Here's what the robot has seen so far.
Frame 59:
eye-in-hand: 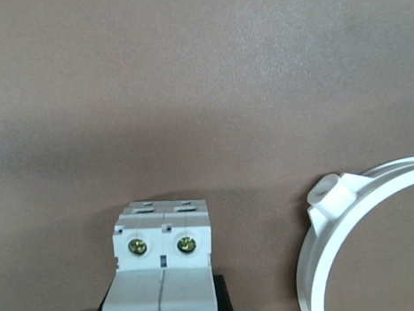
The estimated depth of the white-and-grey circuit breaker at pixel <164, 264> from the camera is 4.9 in.
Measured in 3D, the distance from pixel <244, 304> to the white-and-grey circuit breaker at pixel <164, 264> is 2.7 in.
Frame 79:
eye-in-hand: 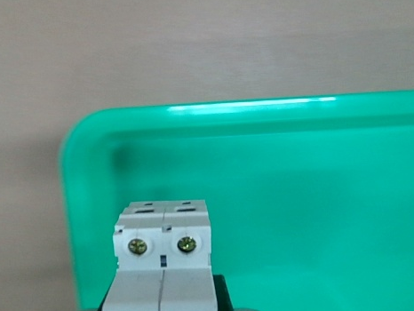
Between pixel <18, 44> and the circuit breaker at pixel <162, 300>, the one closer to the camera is the circuit breaker at pixel <162, 300>.
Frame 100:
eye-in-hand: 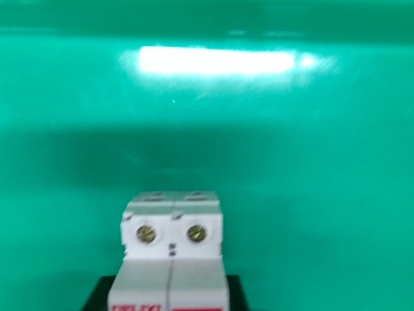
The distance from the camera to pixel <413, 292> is 6.7 in.
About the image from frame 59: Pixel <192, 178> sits 6.3 in from the camera.
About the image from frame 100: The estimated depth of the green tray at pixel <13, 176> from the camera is 6.1 in.
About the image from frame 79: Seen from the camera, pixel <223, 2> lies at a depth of 9.0 in.
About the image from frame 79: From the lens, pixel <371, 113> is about 8.6 in away.
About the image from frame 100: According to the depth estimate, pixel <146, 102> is 6.0 in from the camera.
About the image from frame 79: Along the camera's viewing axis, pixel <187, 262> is 5.1 in out.
